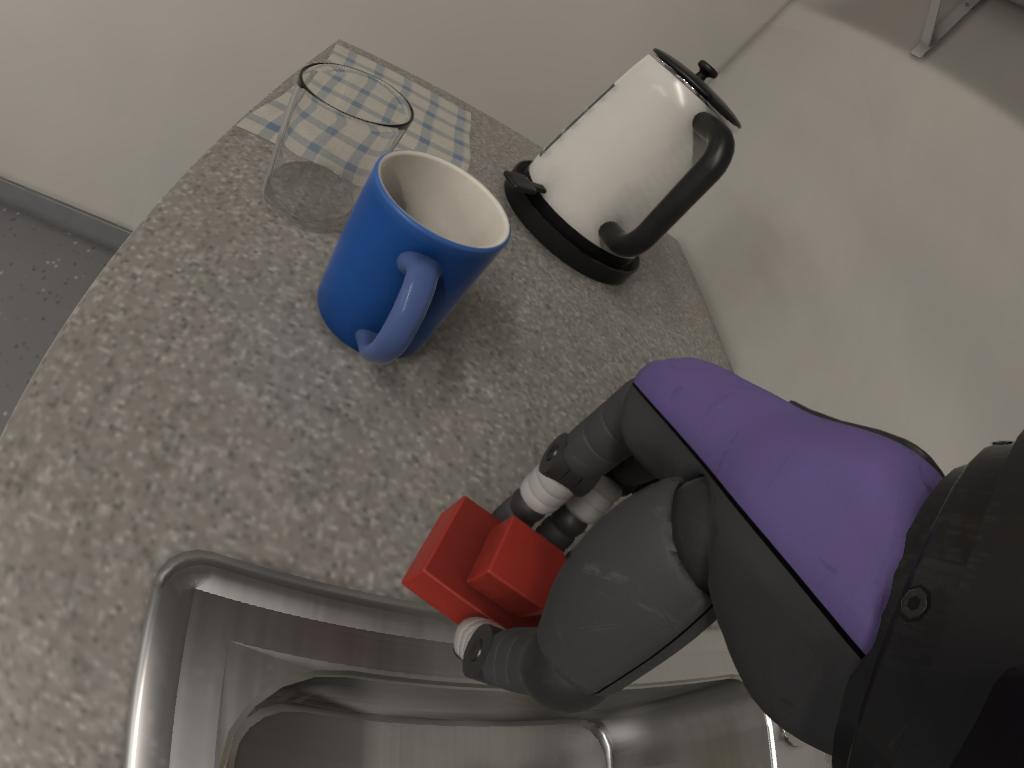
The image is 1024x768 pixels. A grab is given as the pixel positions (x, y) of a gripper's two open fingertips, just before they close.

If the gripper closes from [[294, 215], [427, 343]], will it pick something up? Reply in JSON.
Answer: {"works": false, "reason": "off_balance"}

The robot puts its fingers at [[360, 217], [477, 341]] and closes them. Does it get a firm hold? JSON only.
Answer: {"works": false, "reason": "finger_hits_object"}

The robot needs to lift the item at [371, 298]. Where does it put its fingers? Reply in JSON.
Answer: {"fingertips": [[345, 194], [470, 302]]}

